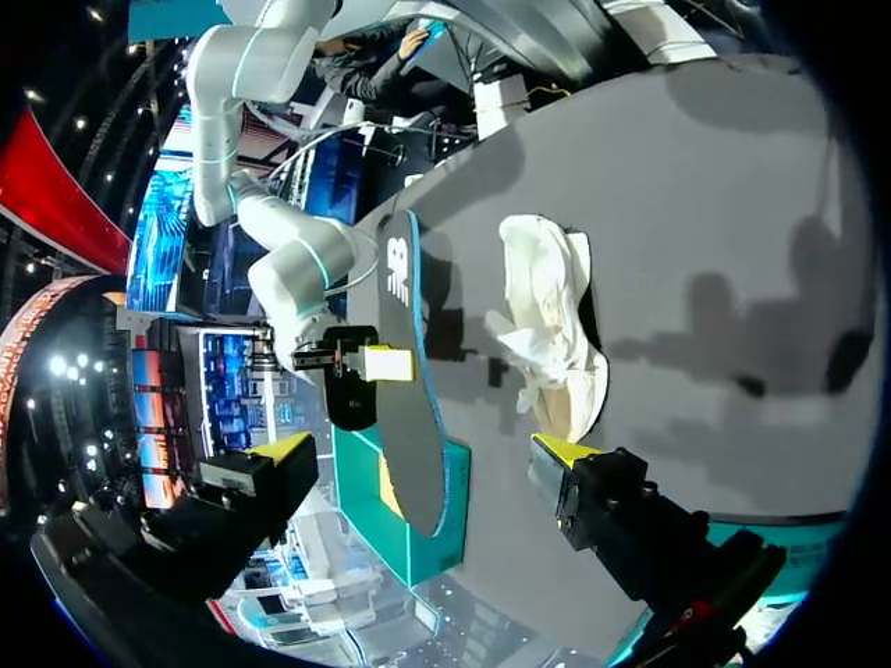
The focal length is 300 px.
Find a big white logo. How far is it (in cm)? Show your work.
Location: (397, 249)
Endpoints: (398, 238), (398, 298)
Size in the image = 298 − 238 = 60 px
Real size ≈ 4.7 cm
Depth = focal length × real size ÷ size in the image = 300 × 4.7 ÷ 60 = 23.5 cm
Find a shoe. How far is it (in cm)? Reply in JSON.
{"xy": [546, 344], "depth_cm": 27.2}
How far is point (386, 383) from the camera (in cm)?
24.2
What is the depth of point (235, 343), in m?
5.117
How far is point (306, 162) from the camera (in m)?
2.150
